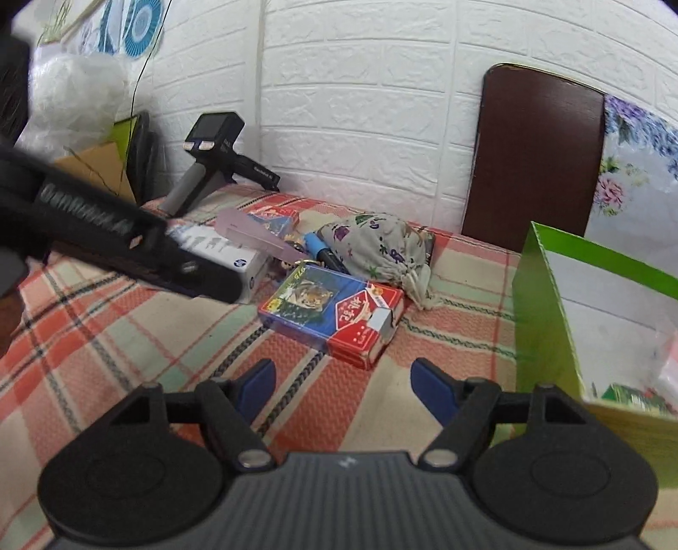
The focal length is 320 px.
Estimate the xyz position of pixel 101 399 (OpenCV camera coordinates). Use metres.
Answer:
(-0.155, 0.067, 0.145)

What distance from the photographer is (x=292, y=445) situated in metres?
0.144

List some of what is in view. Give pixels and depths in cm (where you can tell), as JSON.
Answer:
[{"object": "white box", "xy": [220, 250], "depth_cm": 24.3}, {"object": "small blue box", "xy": [273, 220]}, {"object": "printed cloth pouch", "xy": [382, 246], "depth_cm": 24.1}, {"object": "floral bag", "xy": [636, 178]}, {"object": "green packet", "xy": [632, 391]}, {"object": "blue pen", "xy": [322, 251], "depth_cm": 29.0}]

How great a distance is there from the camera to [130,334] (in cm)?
19.6

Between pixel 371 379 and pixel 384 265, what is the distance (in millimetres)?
91

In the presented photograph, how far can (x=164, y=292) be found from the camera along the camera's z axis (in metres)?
0.244

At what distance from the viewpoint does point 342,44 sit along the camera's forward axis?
360 millimetres

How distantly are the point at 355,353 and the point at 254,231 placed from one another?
13.0 cm

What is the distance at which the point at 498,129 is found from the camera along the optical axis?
32.3cm

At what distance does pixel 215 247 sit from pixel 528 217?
36.6cm

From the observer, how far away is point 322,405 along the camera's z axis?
0.549ft

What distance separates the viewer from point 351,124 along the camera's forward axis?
421 mm

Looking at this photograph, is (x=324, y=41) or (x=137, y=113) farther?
(x=137, y=113)

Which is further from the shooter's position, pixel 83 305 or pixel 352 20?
pixel 352 20

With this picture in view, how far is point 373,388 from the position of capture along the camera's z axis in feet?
0.587

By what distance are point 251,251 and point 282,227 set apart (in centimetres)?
8.3

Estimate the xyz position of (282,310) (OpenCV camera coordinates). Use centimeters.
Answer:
(-4.5, 1.3, 21.2)

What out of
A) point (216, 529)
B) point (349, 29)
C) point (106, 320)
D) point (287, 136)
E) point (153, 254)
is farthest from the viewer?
point (287, 136)
